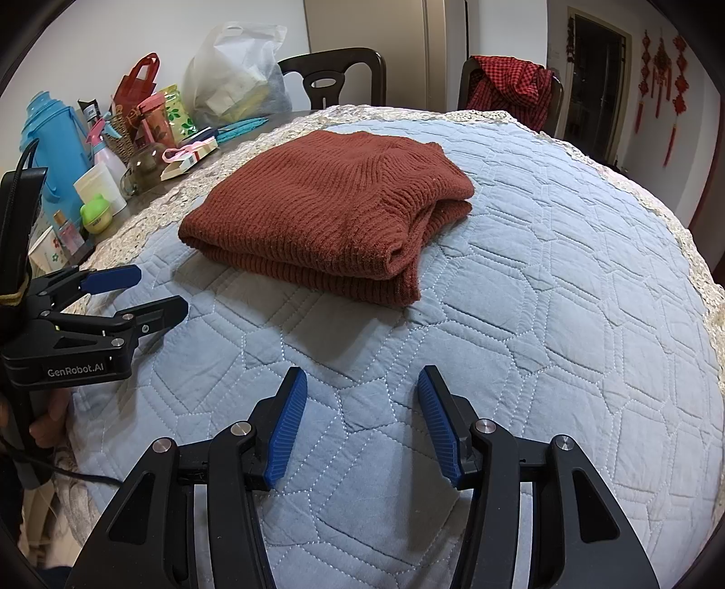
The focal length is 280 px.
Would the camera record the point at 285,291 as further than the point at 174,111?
No

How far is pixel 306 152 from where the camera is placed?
0.668 feet

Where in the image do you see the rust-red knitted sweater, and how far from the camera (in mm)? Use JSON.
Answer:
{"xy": [326, 209], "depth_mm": 145}

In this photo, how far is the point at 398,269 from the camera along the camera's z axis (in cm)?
12.3

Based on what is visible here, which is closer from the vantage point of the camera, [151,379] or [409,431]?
[409,431]

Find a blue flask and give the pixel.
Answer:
(55, 145)

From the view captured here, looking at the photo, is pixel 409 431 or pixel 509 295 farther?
pixel 509 295

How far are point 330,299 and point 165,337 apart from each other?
11.0 cm

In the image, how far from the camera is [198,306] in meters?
0.158

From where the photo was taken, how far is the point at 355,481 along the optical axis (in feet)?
0.304

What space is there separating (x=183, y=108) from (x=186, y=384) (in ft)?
2.887

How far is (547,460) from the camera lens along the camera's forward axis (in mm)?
62

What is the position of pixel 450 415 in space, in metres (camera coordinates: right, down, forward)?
(0.029, 0.036, 0.083)

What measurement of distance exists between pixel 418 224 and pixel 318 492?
137mm

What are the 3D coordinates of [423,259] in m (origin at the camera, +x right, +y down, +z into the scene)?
(0.040, -0.028, 0.170)

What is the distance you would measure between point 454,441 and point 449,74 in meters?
1.157

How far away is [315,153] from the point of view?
202 millimetres

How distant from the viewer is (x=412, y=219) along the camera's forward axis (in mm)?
139

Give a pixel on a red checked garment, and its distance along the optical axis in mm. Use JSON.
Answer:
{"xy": [512, 86], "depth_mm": 568}

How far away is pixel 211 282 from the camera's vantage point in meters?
0.171
